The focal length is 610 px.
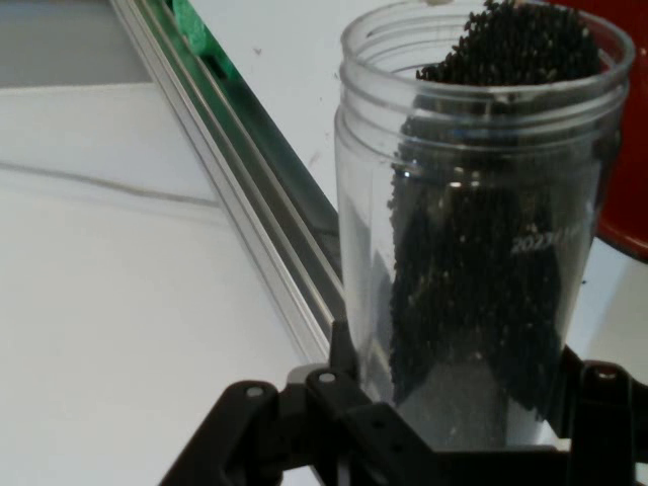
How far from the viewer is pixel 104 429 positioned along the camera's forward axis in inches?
20.82

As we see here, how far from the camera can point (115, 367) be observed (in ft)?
1.88

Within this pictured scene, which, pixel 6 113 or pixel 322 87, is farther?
pixel 6 113

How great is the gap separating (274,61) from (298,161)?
0.924 ft

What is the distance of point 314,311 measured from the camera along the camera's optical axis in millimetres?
578

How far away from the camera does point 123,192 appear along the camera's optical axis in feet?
2.40

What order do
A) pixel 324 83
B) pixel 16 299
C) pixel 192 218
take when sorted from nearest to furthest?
pixel 324 83 < pixel 16 299 < pixel 192 218

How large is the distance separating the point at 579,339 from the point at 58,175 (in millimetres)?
617

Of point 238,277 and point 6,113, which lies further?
point 6,113

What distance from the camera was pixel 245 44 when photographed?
58.5cm

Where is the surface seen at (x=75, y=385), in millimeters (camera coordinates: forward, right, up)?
(550, -222, -127)

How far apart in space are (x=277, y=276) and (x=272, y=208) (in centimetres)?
8.5

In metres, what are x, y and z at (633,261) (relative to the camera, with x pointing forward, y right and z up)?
(0.281, 0.140, -0.009)

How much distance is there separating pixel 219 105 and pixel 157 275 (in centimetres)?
25.0

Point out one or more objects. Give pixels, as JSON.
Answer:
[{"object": "clear jar", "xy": [475, 232]}]

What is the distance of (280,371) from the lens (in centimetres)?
61.0

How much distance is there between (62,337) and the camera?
580mm

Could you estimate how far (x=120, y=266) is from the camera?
657mm
